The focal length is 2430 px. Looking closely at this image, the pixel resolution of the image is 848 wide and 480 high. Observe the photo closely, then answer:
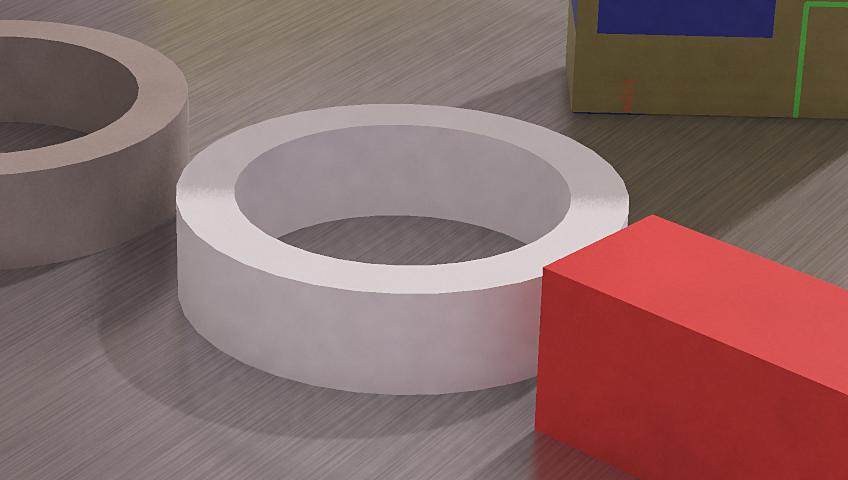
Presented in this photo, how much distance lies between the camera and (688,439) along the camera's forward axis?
0.471m

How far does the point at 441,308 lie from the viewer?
0.504 m

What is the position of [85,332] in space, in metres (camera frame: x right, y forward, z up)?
(-0.074, 0.534, -0.020)

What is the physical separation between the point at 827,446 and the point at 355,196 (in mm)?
174

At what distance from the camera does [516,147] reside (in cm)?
57.2

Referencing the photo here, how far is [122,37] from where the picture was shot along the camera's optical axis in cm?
62.9

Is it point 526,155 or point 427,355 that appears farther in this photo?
point 526,155

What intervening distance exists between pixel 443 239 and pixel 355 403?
0.270 ft

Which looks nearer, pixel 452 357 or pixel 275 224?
pixel 452 357

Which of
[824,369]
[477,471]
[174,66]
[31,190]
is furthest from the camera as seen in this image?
[174,66]

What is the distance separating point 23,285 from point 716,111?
0.660 feet

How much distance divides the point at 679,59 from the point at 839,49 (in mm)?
42

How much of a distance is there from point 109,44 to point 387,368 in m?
0.157

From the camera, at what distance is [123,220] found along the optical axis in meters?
0.572

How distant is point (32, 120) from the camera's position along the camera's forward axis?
2.091 ft

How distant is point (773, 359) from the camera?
17.79 inches

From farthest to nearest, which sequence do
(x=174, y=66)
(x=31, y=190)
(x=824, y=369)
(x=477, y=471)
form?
(x=174, y=66)
(x=31, y=190)
(x=477, y=471)
(x=824, y=369)

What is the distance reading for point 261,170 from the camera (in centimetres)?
56.6

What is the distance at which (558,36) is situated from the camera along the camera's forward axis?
0.705m

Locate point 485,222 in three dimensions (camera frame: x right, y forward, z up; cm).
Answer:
(1.5, 58.6, 0.4)

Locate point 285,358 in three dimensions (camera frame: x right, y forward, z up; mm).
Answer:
(-29, 515, -25)

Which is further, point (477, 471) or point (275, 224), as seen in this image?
point (275, 224)

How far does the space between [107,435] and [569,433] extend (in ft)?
0.309
